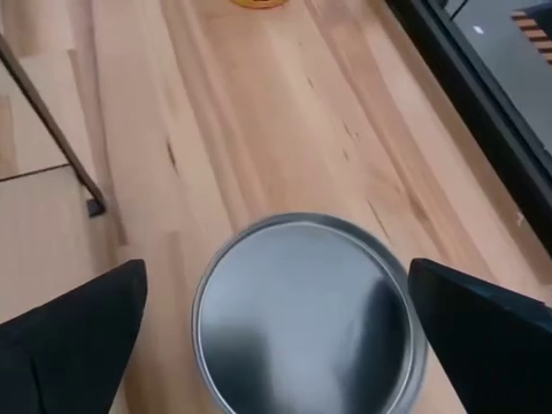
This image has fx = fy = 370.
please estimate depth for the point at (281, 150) The camera is 9.6 inches from the point at (281, 150).
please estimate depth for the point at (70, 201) The camera is 7.8 inches from the point at (70, 201).
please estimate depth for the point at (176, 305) The camera is 7.8 inches from the point at (176, 305).
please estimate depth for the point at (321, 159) The camera is 9.7 inches from the point at (321, 159).
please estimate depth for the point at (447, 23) The camera is 11.2 inches from the point at (447, 23).
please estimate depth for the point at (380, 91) The camera is 10.8 inches from the point at (380, 91).
